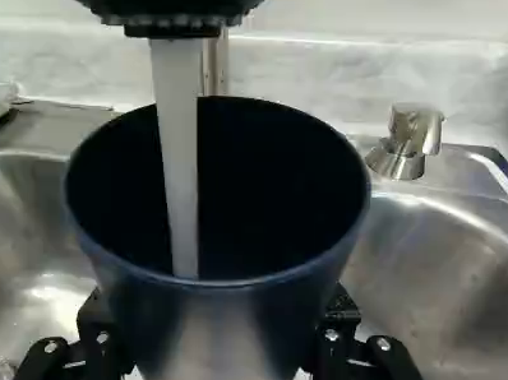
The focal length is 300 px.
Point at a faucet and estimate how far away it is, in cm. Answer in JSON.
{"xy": [400, 154], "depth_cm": 28.2}
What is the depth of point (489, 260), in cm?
24.5
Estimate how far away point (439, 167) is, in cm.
30.1
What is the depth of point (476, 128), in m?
0.34
